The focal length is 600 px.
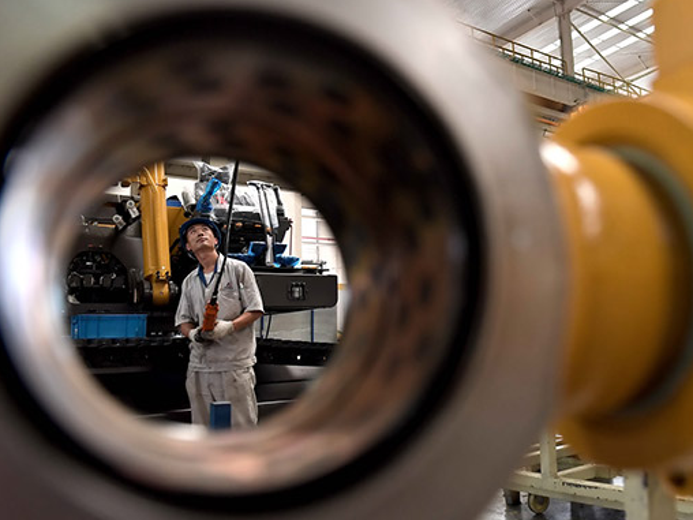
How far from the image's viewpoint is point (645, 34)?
6941 mm

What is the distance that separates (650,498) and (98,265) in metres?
2.71

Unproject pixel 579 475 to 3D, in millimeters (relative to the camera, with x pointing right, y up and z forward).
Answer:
(1013, -939, 2606)

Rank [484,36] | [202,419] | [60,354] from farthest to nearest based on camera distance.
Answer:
[484,36]
[202,419]
[60,354]

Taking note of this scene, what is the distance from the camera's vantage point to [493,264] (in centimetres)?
24

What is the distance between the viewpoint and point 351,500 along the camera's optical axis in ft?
0.74

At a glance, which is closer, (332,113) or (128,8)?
(128,8)

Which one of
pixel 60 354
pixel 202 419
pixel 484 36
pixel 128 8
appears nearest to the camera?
pixel 128 8

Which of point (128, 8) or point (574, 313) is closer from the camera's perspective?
point (128, 8)

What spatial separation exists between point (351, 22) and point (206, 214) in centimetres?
301

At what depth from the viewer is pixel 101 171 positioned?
0.36 metres

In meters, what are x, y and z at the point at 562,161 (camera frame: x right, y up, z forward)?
(0.13, 0.06, 0.36)

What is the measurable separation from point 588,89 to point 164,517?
627 centimetres

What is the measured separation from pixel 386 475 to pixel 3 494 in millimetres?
132

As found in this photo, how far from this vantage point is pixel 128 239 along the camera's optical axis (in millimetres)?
3154

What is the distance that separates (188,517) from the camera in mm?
215

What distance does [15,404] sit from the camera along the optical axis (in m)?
0.21

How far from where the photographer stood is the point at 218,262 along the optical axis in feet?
9.17

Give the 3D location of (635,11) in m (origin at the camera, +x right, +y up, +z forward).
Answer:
(3.16, 2.72, 6.53)

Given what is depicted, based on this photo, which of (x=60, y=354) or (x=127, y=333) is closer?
(x=60, y=354)

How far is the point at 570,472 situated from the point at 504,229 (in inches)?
104

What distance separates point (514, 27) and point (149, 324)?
546cm

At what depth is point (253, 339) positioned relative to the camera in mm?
2804
